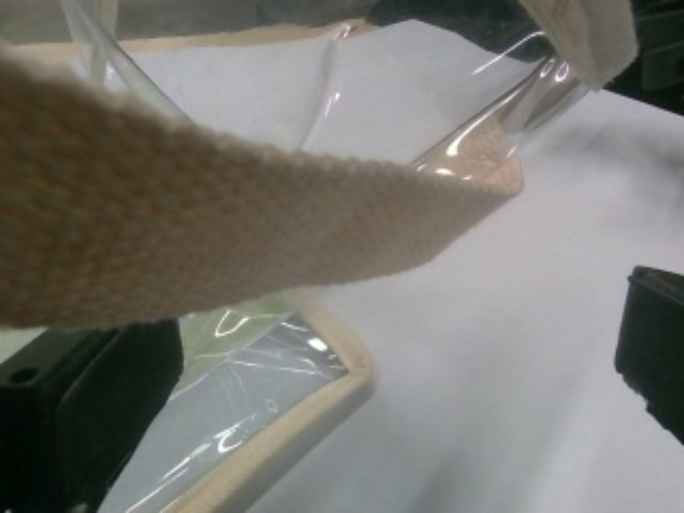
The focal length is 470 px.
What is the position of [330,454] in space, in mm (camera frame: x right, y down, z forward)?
(-4, 67, 158)

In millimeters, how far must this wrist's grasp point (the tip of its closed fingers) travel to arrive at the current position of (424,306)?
112

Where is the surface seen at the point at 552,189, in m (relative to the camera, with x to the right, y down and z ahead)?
(0.153, -0.049, 0.332)

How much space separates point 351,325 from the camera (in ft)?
0.671

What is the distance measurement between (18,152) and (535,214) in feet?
1.013

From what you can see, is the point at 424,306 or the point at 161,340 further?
the point at 424,306

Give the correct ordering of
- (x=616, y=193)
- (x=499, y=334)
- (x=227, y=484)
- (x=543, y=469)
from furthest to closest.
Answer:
(x=616, y=193), (x=499, y=334), (x=543, y=469), (x=227, y=484)

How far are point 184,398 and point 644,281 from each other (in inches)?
5.61

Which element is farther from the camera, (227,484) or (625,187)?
(625,187)

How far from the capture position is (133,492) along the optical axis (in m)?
0.136

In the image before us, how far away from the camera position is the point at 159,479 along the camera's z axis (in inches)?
5.53

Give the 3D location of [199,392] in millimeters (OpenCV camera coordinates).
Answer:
(-50, 48, 164)

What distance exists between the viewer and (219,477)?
13.5cm

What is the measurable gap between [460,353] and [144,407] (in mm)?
150

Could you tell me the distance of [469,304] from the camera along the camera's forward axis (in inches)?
8.92

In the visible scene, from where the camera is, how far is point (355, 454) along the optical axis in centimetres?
16.0

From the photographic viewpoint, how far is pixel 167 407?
0.158m

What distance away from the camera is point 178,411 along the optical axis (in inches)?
6.20

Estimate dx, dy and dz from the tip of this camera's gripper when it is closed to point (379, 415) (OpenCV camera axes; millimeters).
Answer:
(2, 52, 59)

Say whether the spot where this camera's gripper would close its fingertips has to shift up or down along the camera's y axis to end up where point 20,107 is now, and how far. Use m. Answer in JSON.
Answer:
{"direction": "up", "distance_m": 0.017}

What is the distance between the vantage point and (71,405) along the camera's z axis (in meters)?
0.060

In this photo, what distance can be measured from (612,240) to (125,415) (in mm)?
306

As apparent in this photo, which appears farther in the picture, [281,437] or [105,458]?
[281,437]

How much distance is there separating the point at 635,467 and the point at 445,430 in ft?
0.245

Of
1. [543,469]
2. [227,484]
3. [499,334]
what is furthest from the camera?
[499,334]

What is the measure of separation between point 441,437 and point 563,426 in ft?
0.174

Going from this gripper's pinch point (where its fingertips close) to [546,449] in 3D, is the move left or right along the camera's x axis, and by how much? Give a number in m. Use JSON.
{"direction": "right", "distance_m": 0.065}
